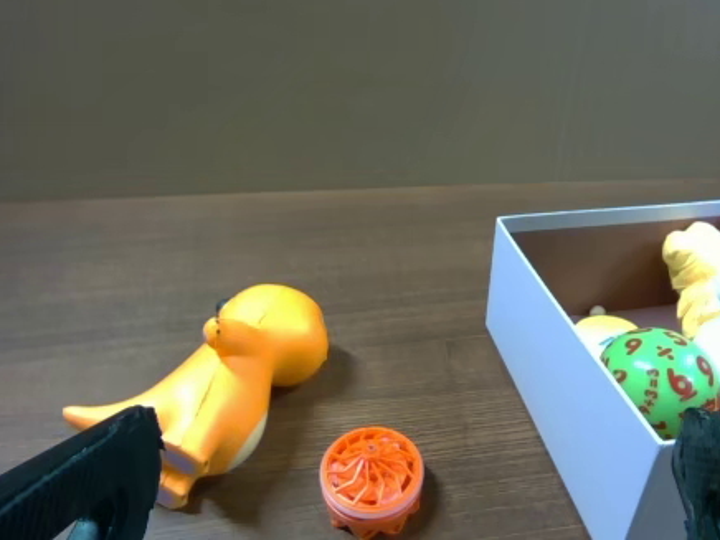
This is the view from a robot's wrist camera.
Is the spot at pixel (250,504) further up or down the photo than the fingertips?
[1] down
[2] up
1

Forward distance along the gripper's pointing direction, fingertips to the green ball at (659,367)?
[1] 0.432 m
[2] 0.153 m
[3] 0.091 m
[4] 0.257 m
2

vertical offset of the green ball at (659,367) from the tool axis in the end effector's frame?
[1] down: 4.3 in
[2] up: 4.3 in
1

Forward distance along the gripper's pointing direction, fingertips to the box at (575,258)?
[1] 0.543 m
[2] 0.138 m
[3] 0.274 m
3

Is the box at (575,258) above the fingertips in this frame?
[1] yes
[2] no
1

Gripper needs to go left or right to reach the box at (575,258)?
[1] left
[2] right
2

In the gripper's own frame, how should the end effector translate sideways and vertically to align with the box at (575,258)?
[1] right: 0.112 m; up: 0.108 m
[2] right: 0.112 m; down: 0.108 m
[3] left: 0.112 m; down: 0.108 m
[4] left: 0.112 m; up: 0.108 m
2

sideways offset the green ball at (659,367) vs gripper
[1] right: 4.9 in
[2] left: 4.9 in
1

